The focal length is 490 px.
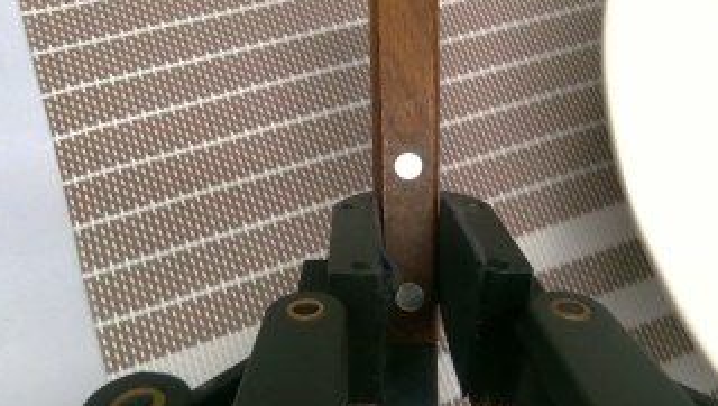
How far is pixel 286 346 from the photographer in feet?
0.21

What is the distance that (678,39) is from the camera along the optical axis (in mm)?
121

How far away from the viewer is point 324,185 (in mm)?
134

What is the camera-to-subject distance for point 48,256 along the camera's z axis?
0.12 metres

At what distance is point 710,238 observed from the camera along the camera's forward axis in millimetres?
108

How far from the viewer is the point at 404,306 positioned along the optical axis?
0.313 feet

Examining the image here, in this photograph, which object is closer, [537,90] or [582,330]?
[582,330]

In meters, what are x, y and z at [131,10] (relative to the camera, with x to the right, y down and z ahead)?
(-0.066, -0.056, 0.142)

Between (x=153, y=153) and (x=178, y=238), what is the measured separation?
25 mm

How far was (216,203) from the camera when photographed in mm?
129

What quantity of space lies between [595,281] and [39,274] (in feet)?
0.48

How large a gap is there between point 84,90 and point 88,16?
0.92 inches

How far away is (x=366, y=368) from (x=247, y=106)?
0.287 ft

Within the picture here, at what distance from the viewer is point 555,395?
0.203 feet

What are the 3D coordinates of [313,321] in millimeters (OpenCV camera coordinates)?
(-7, 17, 69)

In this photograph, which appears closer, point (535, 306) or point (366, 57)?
point (535, 306)

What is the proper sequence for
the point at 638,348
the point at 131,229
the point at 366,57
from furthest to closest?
1. the point at 366,57
2. the point at 131,229
3. the point at 638,348

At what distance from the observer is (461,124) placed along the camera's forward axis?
14.3cm

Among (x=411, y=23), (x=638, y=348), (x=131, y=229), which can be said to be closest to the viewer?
(x=638, y=348)

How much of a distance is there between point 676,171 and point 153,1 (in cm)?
14.6

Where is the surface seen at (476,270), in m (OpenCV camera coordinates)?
(0.019, 0.011, 0.077)

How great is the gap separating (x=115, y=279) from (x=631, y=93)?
13.1cm
